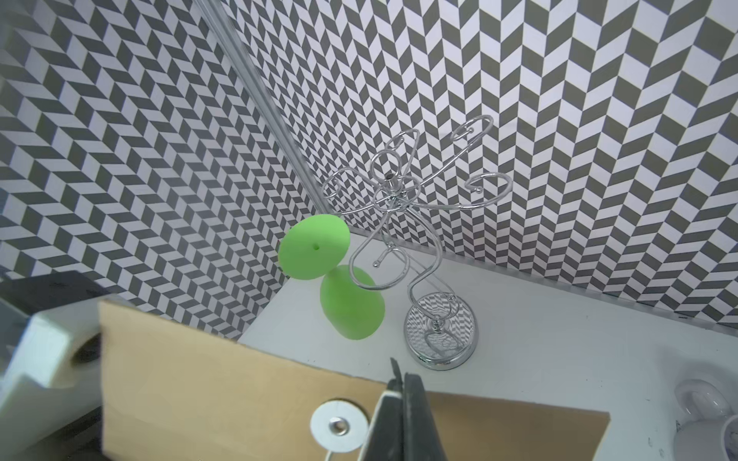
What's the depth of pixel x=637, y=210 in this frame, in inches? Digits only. 13.6
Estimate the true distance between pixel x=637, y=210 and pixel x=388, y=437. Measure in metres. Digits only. 0.446
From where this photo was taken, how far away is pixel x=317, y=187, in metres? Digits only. 0.766
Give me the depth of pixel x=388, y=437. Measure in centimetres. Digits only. 6.6
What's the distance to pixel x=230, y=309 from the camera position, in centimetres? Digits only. 64.5
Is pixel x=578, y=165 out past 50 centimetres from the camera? No
